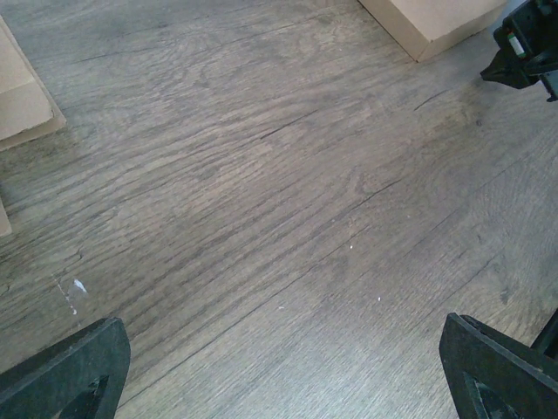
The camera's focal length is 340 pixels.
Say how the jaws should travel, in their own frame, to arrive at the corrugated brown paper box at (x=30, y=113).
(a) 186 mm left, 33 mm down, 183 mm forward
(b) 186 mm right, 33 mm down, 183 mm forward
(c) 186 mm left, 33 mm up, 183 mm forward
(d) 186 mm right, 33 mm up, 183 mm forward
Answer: c
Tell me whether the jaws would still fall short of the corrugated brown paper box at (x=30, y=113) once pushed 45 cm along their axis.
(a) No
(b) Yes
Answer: a
